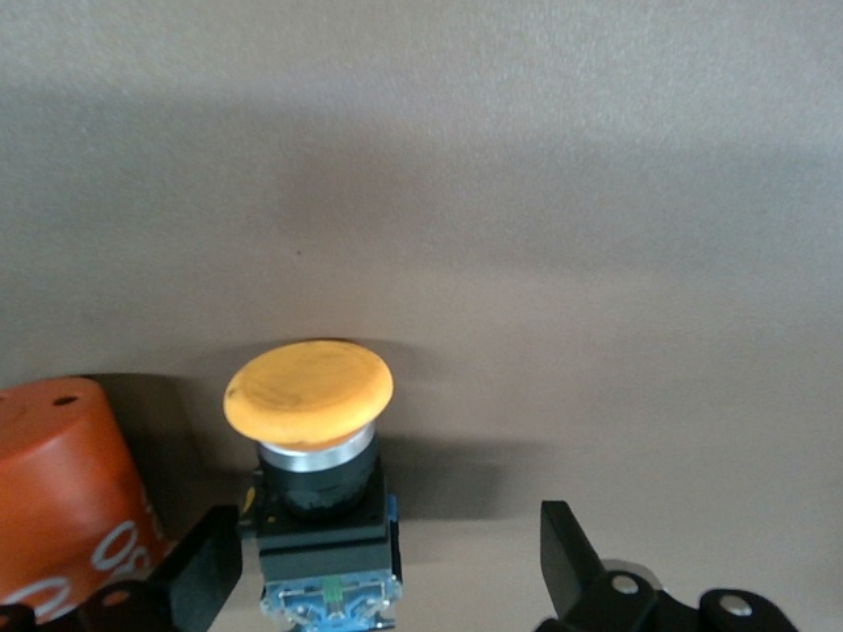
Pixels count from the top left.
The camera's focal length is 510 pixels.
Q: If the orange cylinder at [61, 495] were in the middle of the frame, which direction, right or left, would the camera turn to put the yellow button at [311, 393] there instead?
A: right
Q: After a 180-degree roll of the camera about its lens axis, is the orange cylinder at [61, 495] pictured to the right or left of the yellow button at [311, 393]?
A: right
